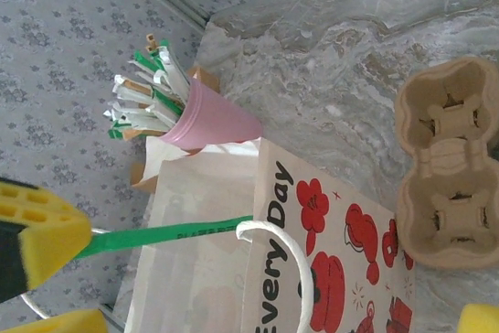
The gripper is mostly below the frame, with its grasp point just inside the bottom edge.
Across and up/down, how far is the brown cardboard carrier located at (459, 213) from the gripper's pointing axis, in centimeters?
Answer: Shift 18.5 centimetres to the right and 10.6 centimetres down.
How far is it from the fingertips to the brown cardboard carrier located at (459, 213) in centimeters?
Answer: Around 32.7 centimetres, I'd say.
